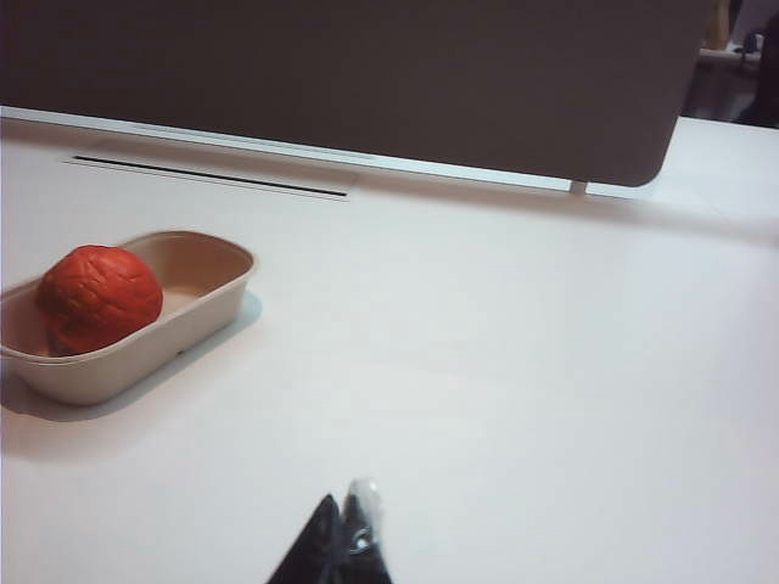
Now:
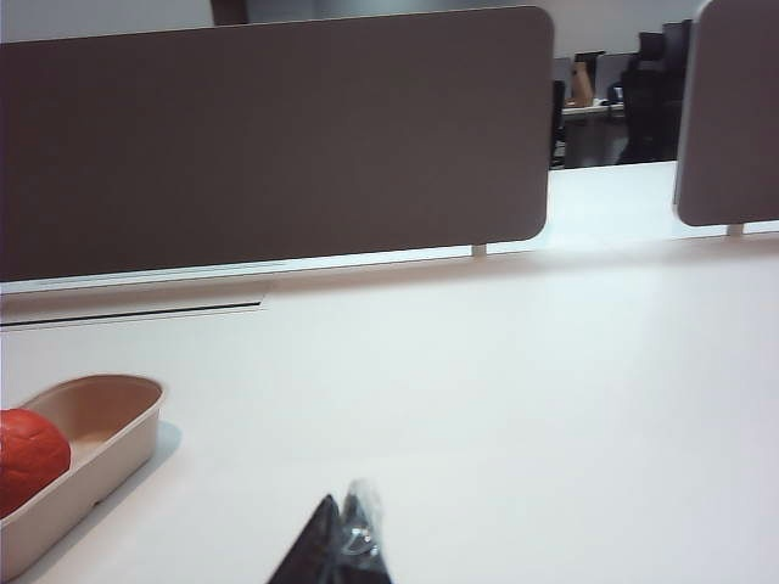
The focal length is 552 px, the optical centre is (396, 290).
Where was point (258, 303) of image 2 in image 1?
[345, 194]
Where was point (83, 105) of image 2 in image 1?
out of view
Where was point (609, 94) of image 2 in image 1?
[747, 40]
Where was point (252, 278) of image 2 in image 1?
[341, 166]
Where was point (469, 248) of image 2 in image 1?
[567, 183]
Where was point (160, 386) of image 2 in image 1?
[251, 257]
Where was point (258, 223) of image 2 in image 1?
[359, 111]
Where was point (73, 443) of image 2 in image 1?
[165, 291]
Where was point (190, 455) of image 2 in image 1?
[268, 328]
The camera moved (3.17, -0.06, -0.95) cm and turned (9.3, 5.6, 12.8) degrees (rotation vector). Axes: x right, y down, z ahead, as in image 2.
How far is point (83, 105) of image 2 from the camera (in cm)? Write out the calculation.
Match in image 1: out of view, so can't triangulate
Estimated depth ≈ 72.5 cm
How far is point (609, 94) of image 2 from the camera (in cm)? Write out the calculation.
Match in image 1: (747, 40)
Lens distortion: small
Corrected for the turn = (747, 40) rotated by (-9.3, -5.6, -12.8) degrees = (610, 93)
Shift in x = 610 - 609 = 1 px, too small to triangulate
Estimated depth ≈ 376.3 cm
